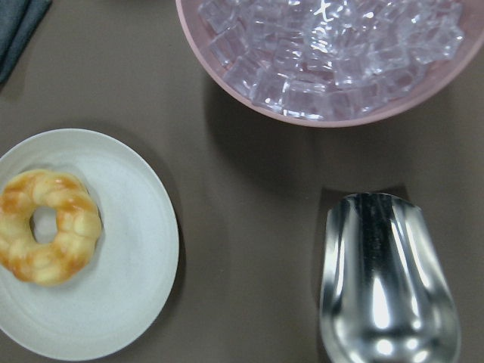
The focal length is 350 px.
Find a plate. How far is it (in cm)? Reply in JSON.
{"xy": [86, 318], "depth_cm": 32.9}
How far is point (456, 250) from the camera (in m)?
0.290
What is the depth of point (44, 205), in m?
0.322
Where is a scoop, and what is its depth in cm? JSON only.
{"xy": [387, 308], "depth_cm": 26.5}
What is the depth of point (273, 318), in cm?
30.8
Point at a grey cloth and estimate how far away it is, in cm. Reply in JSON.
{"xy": [20, 15], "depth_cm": 34.6}
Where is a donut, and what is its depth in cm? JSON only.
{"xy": [49, 264], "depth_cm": 31.1}
